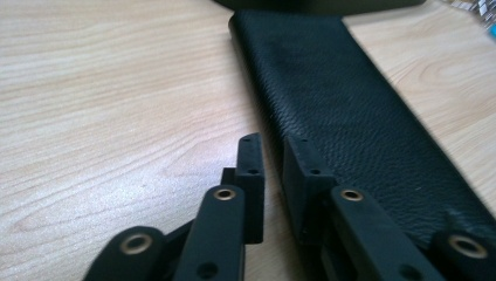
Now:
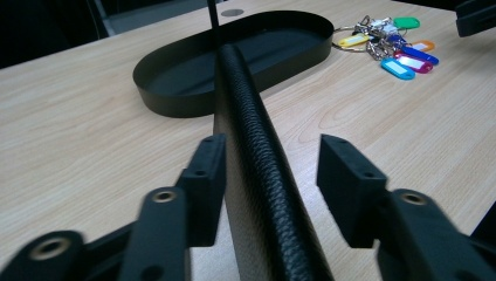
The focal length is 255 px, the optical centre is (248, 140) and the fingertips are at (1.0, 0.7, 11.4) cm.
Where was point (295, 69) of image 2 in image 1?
[388, 4]
